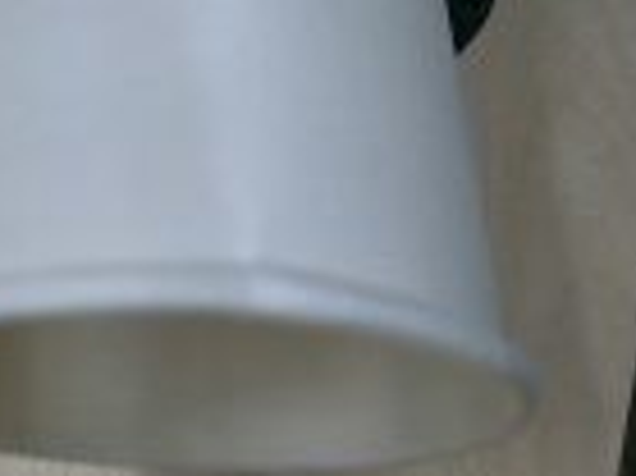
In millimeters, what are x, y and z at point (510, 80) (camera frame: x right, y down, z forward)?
(31, -27, 178)

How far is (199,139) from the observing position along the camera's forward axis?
0.258 ft

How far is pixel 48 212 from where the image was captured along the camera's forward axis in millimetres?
76

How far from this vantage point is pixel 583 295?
0.17m

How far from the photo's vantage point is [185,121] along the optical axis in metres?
0.08

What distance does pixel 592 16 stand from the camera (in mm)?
180

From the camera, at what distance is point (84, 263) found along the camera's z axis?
7.3cm

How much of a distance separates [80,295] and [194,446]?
52 mm

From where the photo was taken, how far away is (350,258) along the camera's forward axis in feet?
0.26

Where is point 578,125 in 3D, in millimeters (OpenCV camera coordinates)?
(41, -18, 176)

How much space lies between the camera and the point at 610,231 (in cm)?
17.2

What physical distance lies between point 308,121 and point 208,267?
1.7 cm

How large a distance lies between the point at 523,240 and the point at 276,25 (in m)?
0.10

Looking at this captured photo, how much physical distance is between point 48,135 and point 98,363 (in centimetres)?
4.6

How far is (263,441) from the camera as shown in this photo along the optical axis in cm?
12.1

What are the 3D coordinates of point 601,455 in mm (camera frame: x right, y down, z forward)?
(42, 34, 164)
